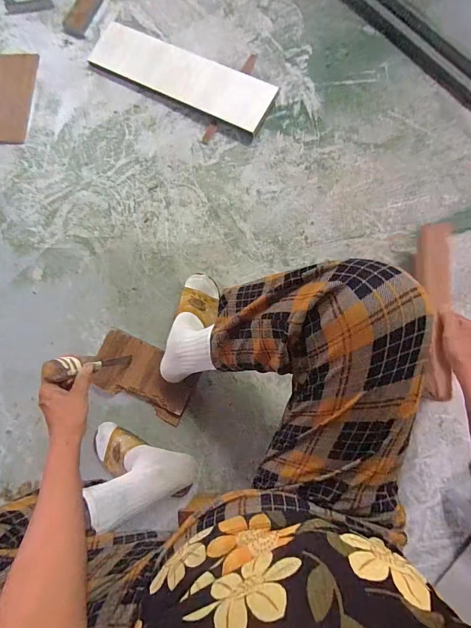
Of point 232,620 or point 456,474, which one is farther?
point 456,474

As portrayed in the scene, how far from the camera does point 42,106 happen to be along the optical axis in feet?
2.574

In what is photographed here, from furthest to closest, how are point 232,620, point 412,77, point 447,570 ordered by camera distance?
point 412,77, point 447,570, point 232,620

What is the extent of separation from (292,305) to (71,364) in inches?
13.12

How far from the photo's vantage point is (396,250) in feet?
2.224

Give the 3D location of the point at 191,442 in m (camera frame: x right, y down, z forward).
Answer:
(-0.089, 0.260, 0.666)

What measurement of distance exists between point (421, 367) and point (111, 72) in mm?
901

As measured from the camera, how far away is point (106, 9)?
791 millimetres

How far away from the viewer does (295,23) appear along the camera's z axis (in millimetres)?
750

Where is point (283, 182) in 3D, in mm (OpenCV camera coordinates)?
(104, -287, 722)

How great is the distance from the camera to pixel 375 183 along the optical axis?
704mm

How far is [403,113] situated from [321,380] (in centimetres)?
66.0

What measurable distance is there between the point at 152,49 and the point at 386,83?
533mm

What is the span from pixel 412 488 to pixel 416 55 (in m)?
0.886

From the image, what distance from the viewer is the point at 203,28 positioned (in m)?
0.778

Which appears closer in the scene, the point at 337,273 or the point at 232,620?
the point at 232,620

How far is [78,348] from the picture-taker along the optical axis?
711mm

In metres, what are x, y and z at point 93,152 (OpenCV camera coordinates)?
(-0.331, -0.376, 0.769)

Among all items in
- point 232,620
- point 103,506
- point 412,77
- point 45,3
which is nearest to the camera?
point 232,620

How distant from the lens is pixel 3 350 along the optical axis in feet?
2.383

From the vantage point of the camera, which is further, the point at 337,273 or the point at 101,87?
the point at 101,87

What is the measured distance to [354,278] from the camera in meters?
0.314

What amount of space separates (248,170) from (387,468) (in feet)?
2.066
